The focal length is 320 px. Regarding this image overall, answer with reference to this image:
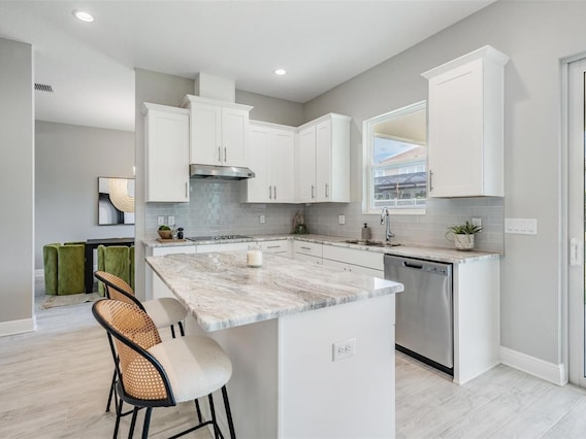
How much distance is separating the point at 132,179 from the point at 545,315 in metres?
7.43

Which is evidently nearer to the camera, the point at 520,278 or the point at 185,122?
the point at 520,278

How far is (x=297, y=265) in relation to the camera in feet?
6.88

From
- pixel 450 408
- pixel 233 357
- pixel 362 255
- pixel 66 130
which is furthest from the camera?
pixel 66 130

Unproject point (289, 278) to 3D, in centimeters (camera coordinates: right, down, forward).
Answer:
(-2, 31, 170)

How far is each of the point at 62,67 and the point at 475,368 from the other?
5444 mm

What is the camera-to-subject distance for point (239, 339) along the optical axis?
4.93ft

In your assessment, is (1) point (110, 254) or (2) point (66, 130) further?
(2) point (66, 130)

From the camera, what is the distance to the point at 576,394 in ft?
7.37

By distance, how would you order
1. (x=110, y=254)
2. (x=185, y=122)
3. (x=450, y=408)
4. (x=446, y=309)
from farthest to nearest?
(x=110, y=254)
(x=185, y=122)
(x=446, y=309)
(x=450, y=408)

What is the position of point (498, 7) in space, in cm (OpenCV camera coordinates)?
(171, -177, 273)

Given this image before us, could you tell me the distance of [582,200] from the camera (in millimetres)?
2343

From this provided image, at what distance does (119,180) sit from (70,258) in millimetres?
2583

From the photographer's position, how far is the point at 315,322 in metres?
1.31

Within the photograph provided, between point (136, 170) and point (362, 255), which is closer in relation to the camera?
point (362, 255)

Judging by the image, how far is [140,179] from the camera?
12.9 feet

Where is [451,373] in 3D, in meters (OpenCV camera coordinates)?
(1.21, 1.18, 2.49)

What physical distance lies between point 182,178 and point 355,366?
10.4 feet

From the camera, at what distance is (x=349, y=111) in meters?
4.35

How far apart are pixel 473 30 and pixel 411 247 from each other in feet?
6.68

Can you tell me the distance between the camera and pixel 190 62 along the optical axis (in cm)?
382

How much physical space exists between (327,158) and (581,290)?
280 cm

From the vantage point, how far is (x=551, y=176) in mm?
2426
